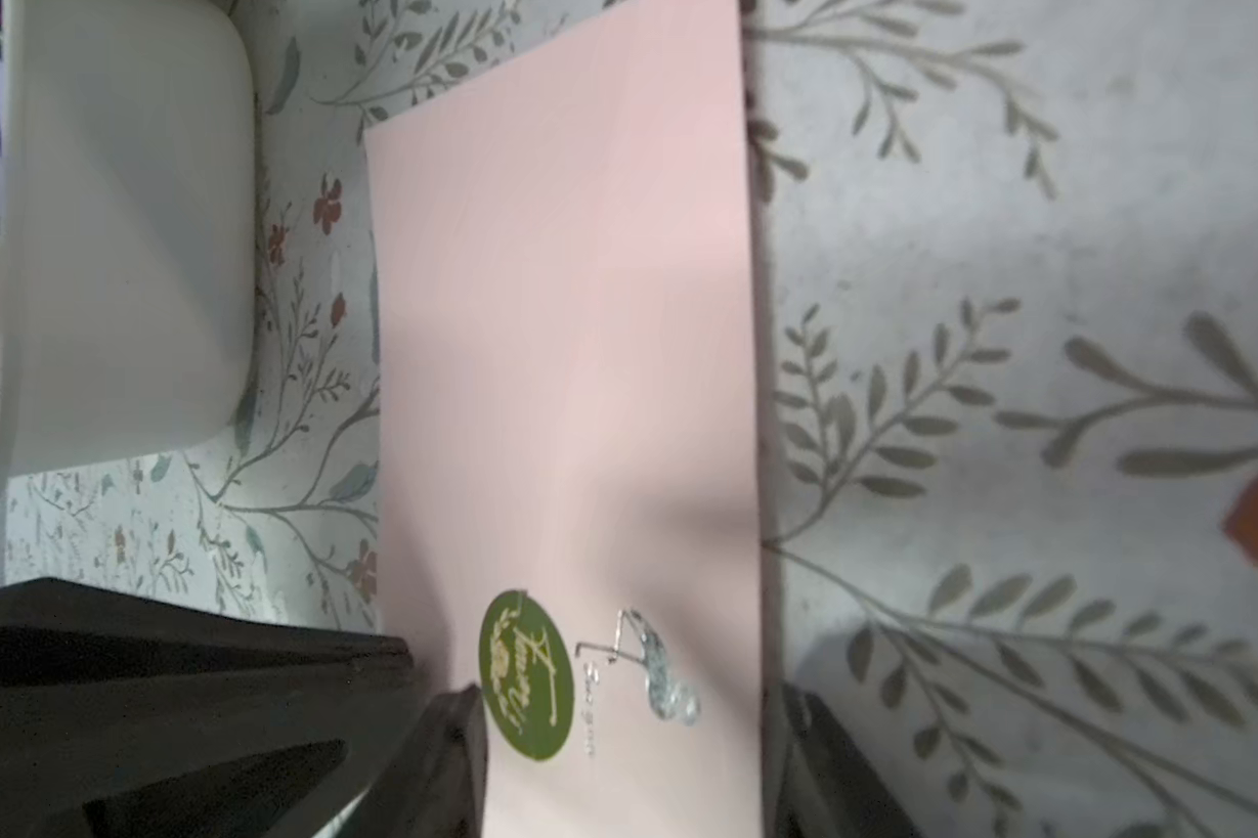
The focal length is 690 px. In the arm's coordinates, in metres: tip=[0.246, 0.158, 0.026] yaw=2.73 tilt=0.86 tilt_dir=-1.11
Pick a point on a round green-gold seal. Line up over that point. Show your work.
Round green-gold seal: at (524, 658)
Where the gripper would land: (699, 696)
Offset right in the picture ≈ -0.042 m
Offset up in the picture ≈ -0.005 m (measured parallel to the ground, though from here the point appears above the landing spot)
Picture right, in the arm's axes = (cos(yaw), sin(yaw)) = (cos(2.73), sin(2.73)) = (-0.916, 0.400)
Picture up, in the arm's axes = (-sin(yaw), cos(yaw)) = (-0.400, -0.916)
Move = offset right · picture right + offset up · picture up = -0.042 · (-0.916, 0.400) + (-0.005) · (-0.400, -0.916) = (0.040, -0.012) m
Target = tip + move = (0.246, 0.158) + (0.040, -0.012) = (0.286, 0.146) m
Distance to move = √(0.040² + (-0.012)²) = 0.042 m
Already lined up (within 0.02 m)? 0.042 ≥ 0.02, so no
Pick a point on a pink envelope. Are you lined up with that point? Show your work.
Pink envelope: at (559, 185)
Where the gripper would land: (699, 696)
Offset right in the picture ≈ -0.032 m
Offset up in the picture ≈ 0.080 m
Picture right, in the arm's axes = (cos(yaw), sin(yaw)) = (cos(2.73), sin(2.73)) = (-0.916, 0.400)
Picture up, in the arm's axes = (-sin(yaw), cos(yaw)) = (-0.400, -0.916)
Move = offset right · picture right + offset up · picture up = -0.032 · (-0.916, 0.400) + 0.080 · (-0.400, -0.916) = (-0.003, -0.086) m
Target = tip + move = (0.246, 0.158) + (-0.003, -0.086) = (0.243, 0.072) m
Distance to move = √((-0.003)² + (-0.086)²) = 0.086 m
Lined up (within 0.02 m)? 0.086 ≥ 0.02, so no
